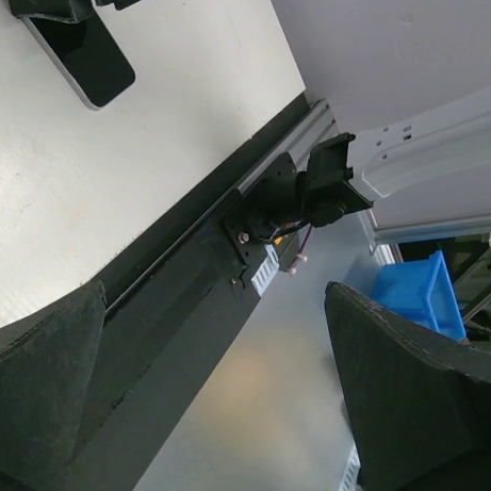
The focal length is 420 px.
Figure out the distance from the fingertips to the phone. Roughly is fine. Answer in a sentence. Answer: I'd put it at 316 millimeters.
